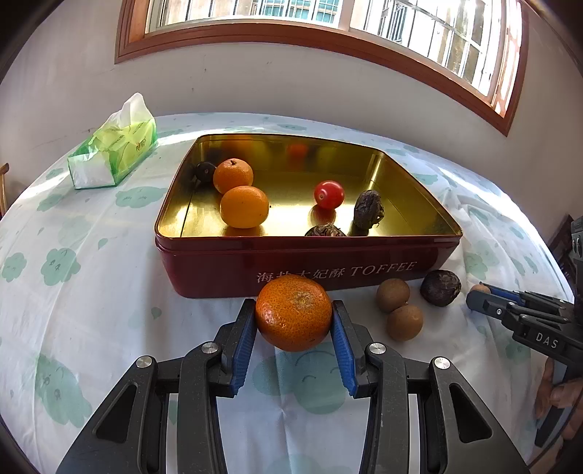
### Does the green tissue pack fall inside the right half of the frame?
No.

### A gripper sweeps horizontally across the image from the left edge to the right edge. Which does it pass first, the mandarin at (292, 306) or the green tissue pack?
The green tissue pack.

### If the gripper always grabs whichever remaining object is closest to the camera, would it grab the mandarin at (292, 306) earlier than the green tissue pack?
Yes.

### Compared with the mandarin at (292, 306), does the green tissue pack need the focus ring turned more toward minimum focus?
No.

